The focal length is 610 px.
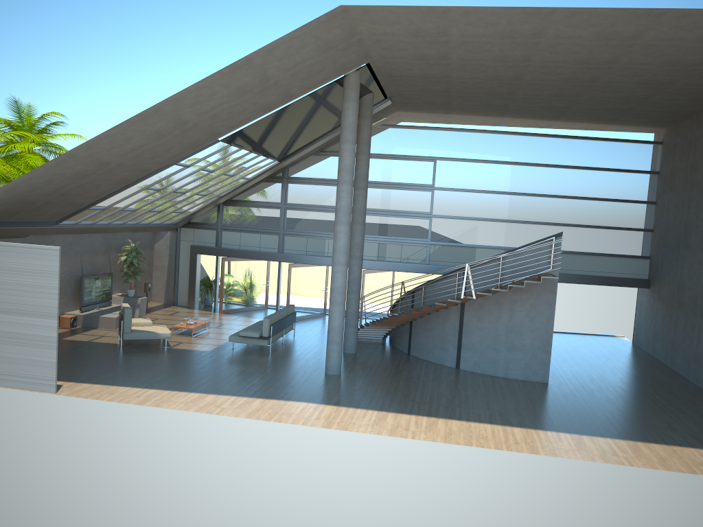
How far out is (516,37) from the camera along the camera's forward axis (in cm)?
1109

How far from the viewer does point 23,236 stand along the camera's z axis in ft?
49.2

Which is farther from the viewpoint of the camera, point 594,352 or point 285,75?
point 594,352

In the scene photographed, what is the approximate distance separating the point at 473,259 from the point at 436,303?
19.4 ft

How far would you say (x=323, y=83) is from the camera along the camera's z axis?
1357 centimetres

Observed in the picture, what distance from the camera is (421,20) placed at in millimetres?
10521

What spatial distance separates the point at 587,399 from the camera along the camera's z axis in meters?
13.5

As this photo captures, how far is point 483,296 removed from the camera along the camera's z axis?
15.0 m

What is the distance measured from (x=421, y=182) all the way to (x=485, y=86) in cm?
510

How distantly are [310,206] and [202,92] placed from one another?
951 centimetres

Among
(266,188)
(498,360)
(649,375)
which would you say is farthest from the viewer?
(266,188)

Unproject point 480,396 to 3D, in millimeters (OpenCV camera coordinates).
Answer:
(2790, 2864, 13124)

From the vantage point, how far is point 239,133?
1433 cm

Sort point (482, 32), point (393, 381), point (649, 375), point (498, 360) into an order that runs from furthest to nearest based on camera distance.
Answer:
point (649, 375) > point (498, 360) > point (393, 381) > point (482, 32)

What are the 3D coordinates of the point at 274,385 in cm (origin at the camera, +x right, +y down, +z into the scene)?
(-163, 259, 1287)

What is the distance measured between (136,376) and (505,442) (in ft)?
25.1

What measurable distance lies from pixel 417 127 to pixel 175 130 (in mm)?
9416

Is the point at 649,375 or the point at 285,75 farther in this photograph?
the point at 649,375

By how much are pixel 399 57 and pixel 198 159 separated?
549cm

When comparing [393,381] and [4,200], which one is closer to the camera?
[4,200]

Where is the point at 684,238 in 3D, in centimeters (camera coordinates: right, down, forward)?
(933, -70, 1707)

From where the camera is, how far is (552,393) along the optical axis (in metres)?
13.7

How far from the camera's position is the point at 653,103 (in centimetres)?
1582
